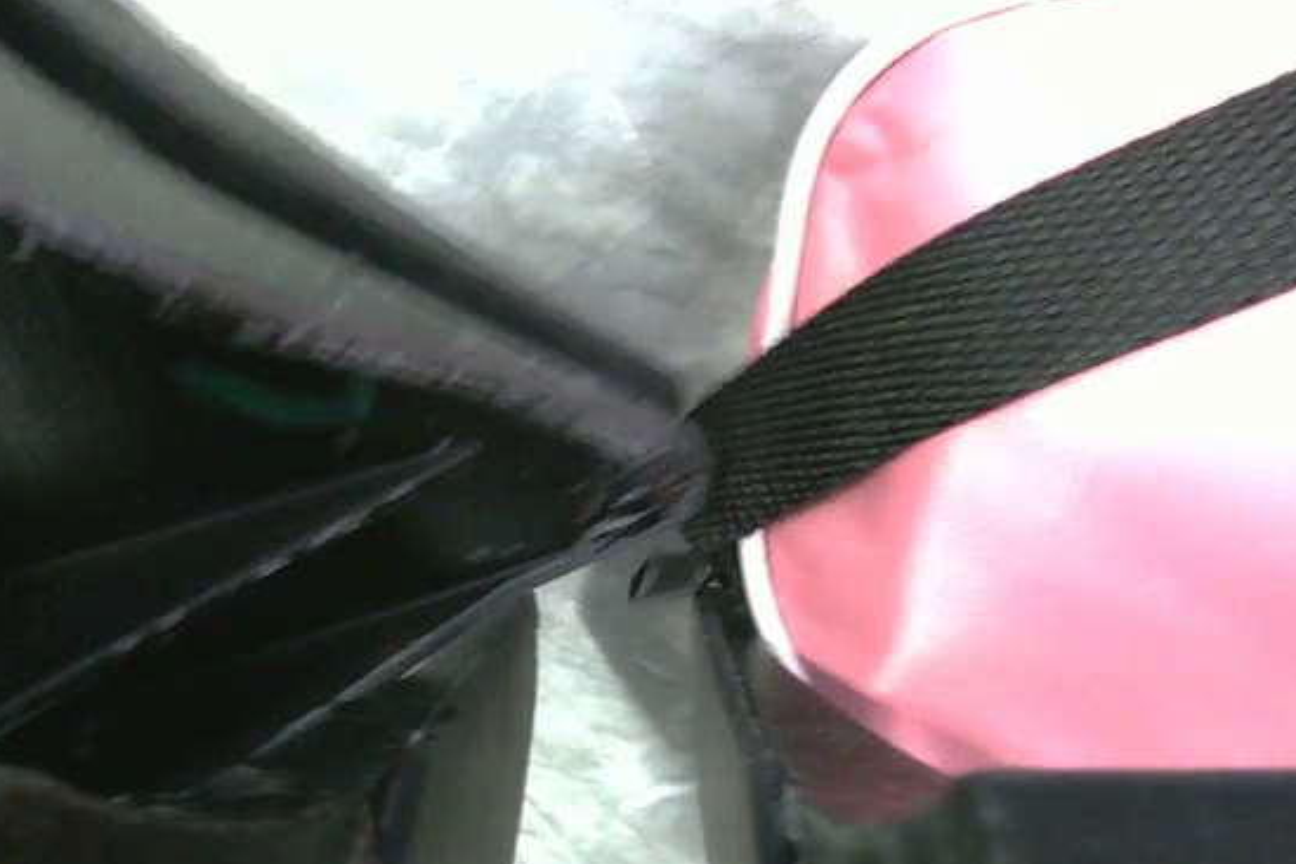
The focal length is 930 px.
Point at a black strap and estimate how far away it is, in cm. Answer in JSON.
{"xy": [1254, 197], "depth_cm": 8.2}
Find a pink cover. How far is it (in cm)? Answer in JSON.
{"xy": [1124, 572], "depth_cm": 9.3}
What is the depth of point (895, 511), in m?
0.101
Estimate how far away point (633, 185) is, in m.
0.145
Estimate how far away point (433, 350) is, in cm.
8.1
